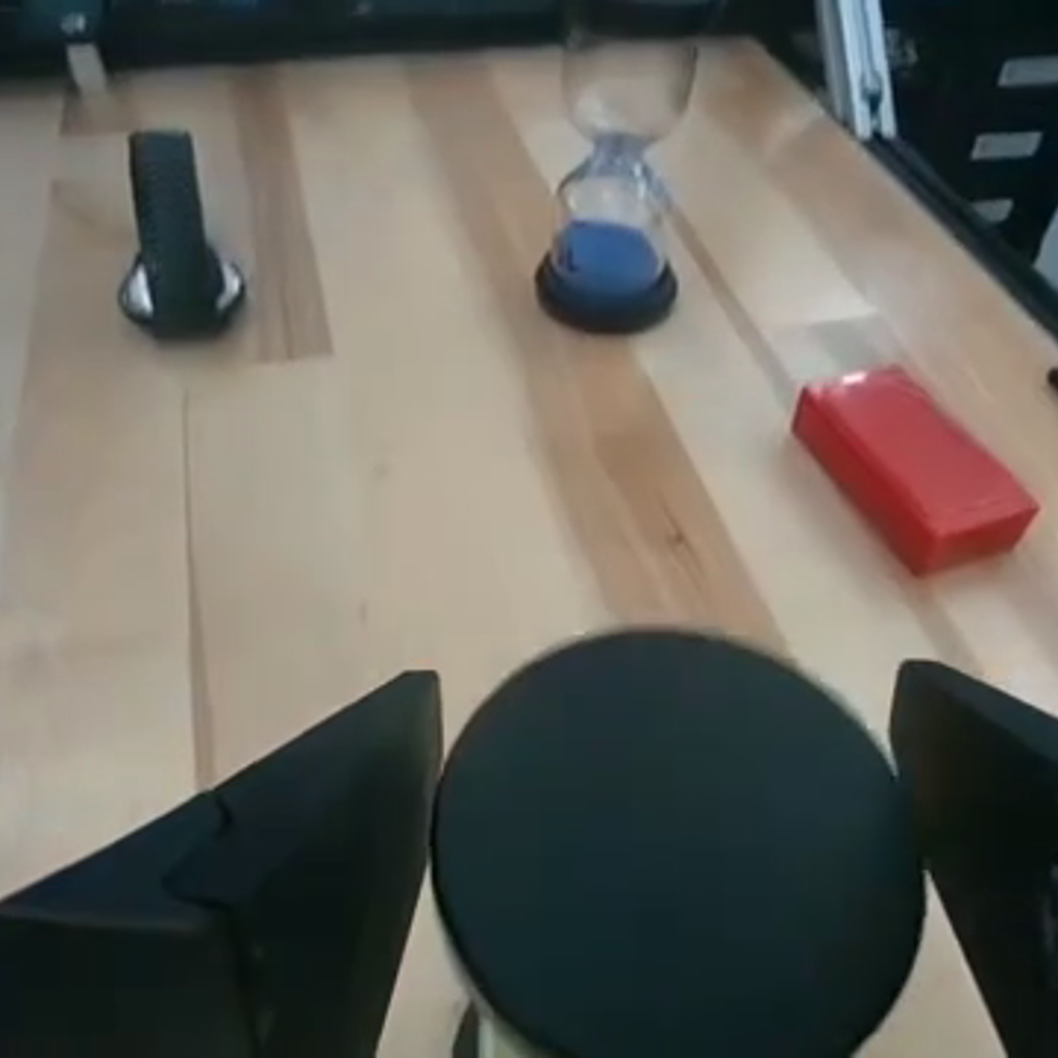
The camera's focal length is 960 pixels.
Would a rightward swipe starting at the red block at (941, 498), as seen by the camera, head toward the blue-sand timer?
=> no
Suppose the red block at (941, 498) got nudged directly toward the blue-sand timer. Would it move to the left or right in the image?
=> left
